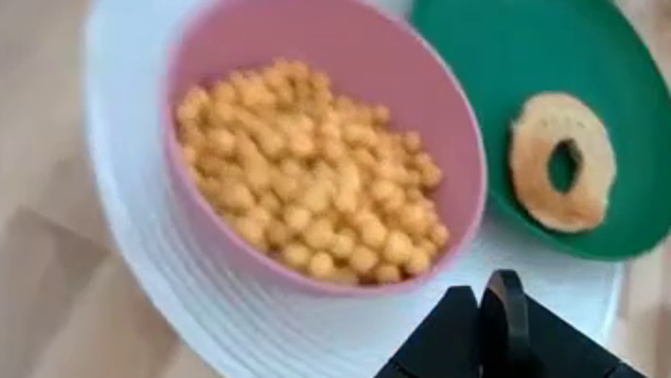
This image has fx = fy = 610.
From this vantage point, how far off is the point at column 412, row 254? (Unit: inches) 10 in
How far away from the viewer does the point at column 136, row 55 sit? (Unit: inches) 13 in
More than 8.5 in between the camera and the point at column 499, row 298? no
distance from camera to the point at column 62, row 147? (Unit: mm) 290 mm
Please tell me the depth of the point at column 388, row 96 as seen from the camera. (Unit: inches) 13 in
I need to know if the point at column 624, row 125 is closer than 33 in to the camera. yes
